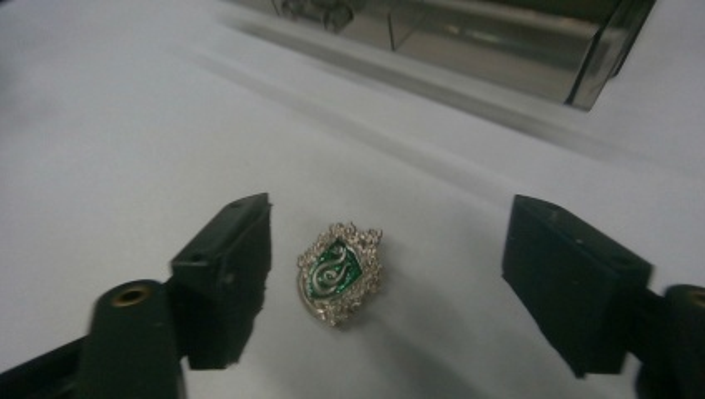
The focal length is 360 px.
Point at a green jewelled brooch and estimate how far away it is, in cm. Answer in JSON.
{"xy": [338, 263], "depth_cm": 13.2}
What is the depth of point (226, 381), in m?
0.13
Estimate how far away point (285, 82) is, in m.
0.21
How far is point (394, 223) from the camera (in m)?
0.15
